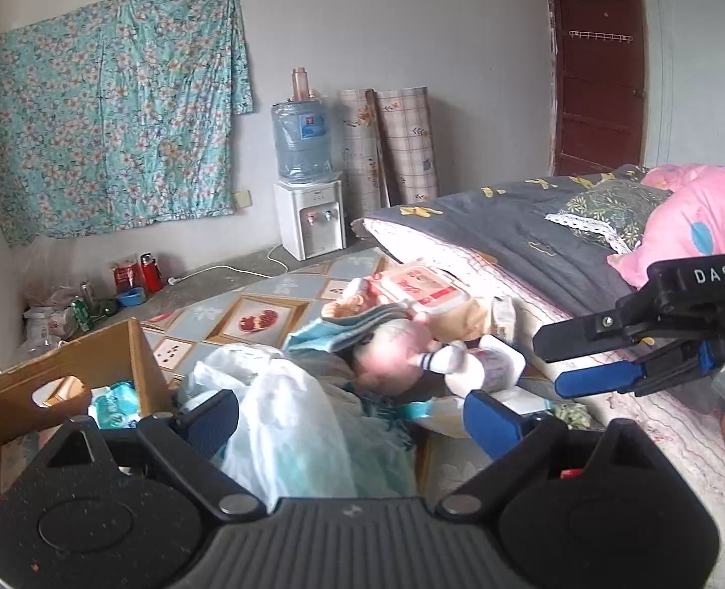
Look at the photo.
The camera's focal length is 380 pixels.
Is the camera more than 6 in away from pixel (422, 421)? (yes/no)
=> yes
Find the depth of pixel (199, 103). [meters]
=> Approximately 1.486 m.
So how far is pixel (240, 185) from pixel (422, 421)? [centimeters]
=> I'd say 173.8 cm.
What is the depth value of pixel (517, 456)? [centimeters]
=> Around 7.5 cm.
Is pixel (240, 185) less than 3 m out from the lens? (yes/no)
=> yes
